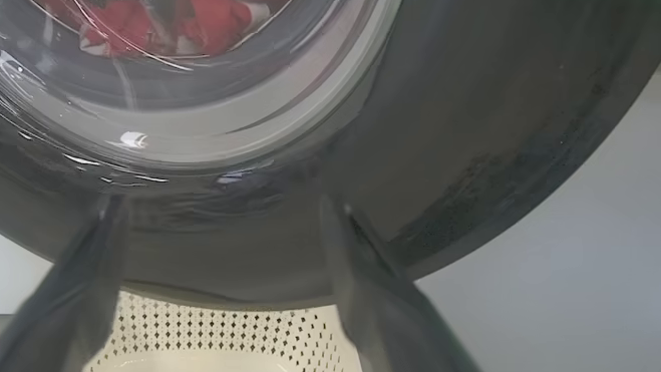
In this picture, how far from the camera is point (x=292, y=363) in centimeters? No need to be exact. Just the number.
59
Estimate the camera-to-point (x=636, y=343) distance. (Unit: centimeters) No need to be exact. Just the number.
76
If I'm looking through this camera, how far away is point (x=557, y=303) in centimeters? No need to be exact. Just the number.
78
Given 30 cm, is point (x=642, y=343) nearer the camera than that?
No
